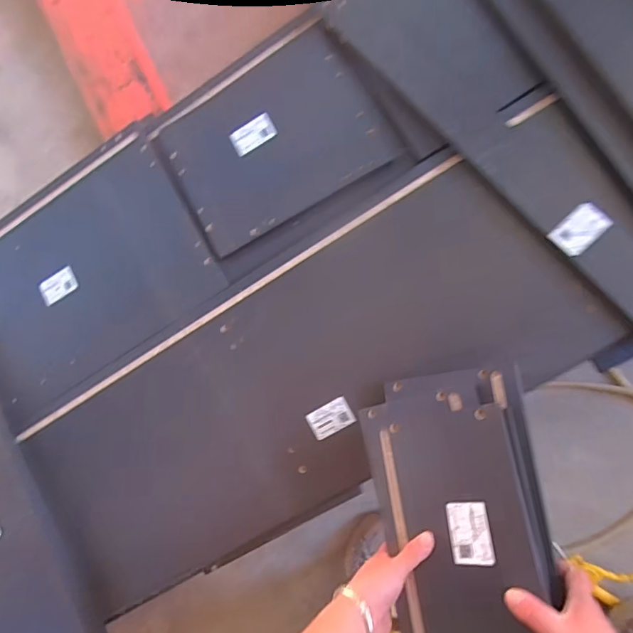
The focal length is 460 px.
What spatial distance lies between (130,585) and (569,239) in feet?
2.666

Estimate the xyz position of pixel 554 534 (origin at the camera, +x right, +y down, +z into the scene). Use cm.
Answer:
(42.7, 39.1, 82.3)

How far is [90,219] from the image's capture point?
2.443 feet

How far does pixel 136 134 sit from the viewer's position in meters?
0.733

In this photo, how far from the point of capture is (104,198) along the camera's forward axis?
0.741m

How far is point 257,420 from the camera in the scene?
0.689m

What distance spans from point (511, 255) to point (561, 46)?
0.266m

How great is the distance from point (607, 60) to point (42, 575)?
111.4 centimetres

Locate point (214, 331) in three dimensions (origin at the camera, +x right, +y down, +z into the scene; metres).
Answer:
(-0.157, 0.024, 0.707)

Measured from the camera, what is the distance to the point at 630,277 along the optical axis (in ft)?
1.895

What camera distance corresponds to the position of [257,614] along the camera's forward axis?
3.001ft

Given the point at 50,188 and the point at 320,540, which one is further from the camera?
the point at 320,540

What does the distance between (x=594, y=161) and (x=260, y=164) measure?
17.94 inches

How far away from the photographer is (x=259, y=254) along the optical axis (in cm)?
70.0

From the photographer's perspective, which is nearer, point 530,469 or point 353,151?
point 530,469

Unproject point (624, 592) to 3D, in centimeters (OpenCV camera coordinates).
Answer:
(51.9, 46.5, 77.4)

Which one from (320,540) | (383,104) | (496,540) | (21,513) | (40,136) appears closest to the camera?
(496,540)

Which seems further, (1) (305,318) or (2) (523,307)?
(1) (305,318)

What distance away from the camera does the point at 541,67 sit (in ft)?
1.992

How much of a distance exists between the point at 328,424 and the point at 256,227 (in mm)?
313

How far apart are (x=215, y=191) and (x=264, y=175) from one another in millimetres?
80

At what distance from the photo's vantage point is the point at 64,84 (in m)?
0.973

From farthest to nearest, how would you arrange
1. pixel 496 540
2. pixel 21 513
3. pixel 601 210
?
pixel 21 513 > pixel 601 210 > pixel 496 540
